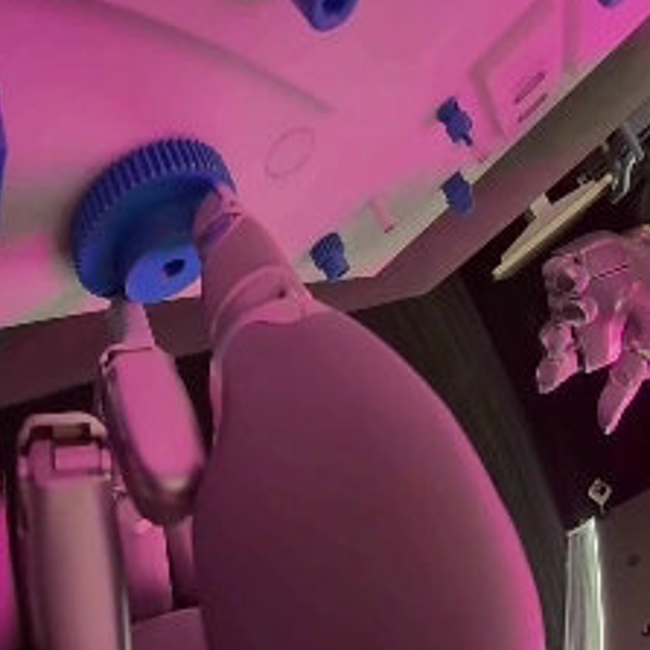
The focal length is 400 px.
Using depth, how far is the spot at [234, 88] from the spot at [371, 85]?
=> Approximately 0.057 m
Is the spot at [371, 85] located more distant from the camera compared to the spot at [170, 48]?
=> Yes
Please tell me whether the spot at [45, 62] or the spot at [555, 424] is farther from the camera.
=> The spot at [555, 424]
How far from the camera would you say the spot at [234, 88] is?
=> Approximately 0.108 m
Please tell me the depth of the spot at [301, 7] as seen from the camera.
=> Approximately 0.070 m
Work out how far the spot at [467, 374] is from the camera's viewpoint.
=> Approximately 1.899 m
